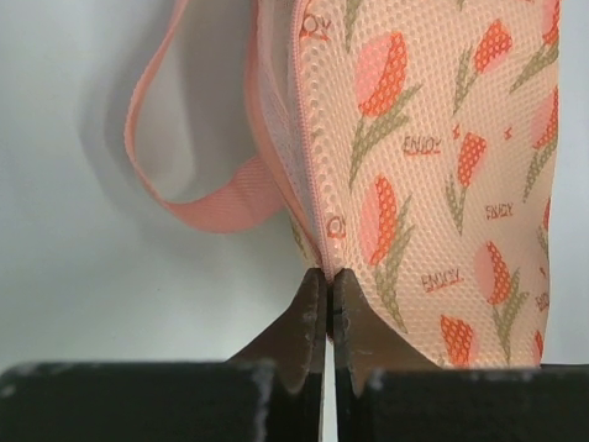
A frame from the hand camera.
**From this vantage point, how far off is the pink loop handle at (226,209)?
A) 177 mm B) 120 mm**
A

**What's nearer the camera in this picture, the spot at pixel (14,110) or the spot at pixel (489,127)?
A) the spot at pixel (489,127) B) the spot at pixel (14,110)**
B

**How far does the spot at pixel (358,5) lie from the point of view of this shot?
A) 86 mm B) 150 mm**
B

